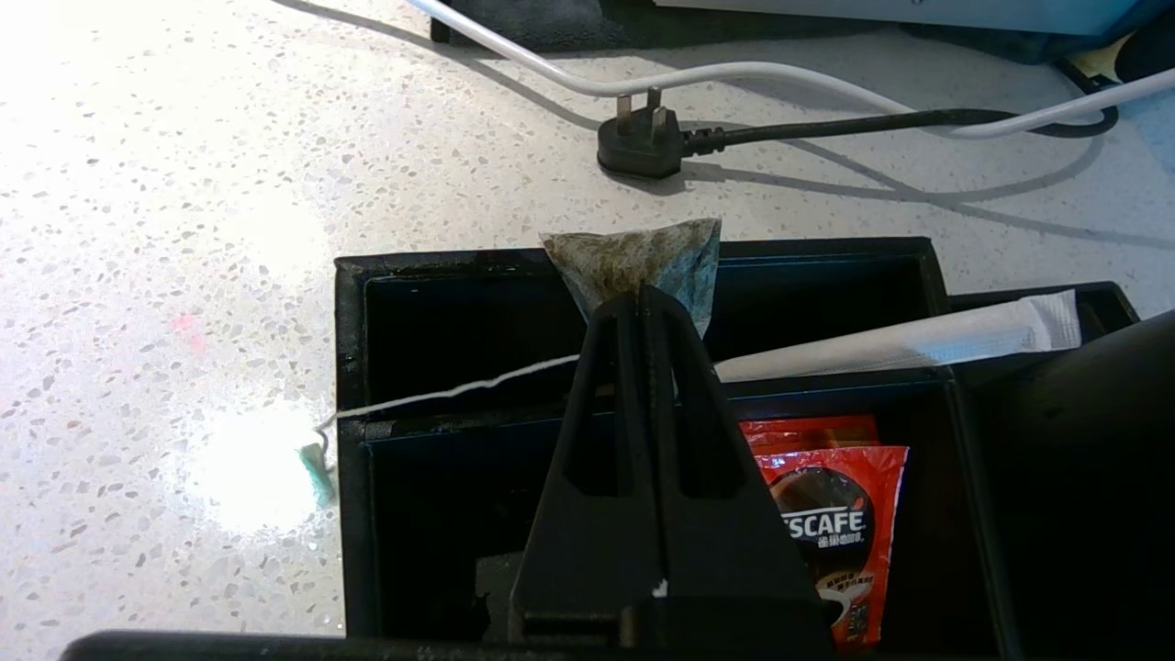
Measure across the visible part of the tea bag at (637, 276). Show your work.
True size ≈ 3.7 cm
Edges: (561, 276), (715, 276)
Apparent size = 715 − 561 = 154 px
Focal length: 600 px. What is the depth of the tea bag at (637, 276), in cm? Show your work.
Distance = focal length × true size / apparent size = 600 × 3.7 / 154 = 14.4 cm
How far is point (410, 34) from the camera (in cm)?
29.8
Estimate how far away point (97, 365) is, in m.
0.206
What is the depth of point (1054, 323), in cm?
15.6
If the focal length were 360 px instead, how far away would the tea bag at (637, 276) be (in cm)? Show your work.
Distance = focal length × true size / apparent size = 360 × 3.7 / 154 = 8.6 cm
